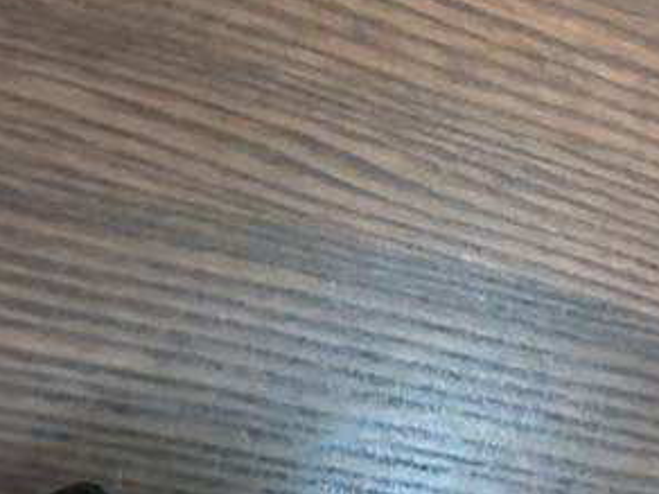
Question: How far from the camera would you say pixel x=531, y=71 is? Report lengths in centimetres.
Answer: The depth is 14.9 centimetres.

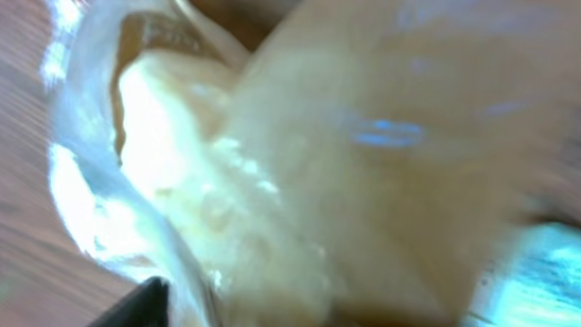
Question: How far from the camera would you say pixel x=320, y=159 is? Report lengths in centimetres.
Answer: The depth is 12.3 centimetres.

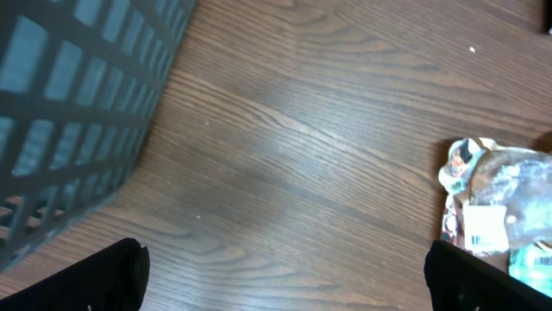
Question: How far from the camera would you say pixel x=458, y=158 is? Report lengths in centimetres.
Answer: The depth is 31.3 centimetres.

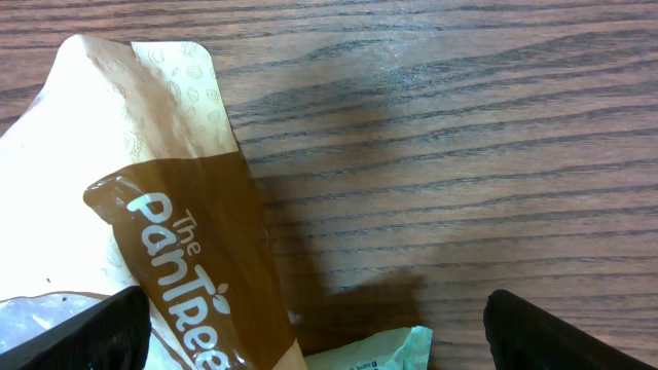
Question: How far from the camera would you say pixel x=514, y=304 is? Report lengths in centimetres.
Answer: The depth is 8.2 centimetres.

